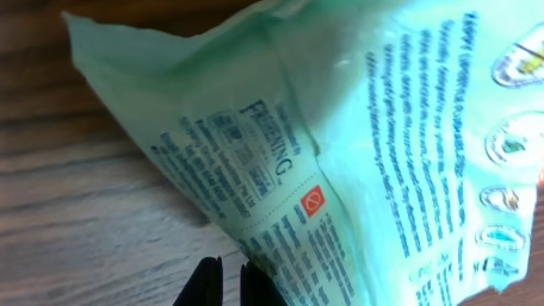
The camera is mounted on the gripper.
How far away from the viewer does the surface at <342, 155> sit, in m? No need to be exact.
About 0.10 metres.
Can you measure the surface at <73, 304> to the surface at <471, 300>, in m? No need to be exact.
Roughly 0.15 metres in a straight line.
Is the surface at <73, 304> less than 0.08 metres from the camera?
No.
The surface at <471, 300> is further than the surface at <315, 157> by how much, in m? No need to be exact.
Roughly 0.06 metres farther from the camera.
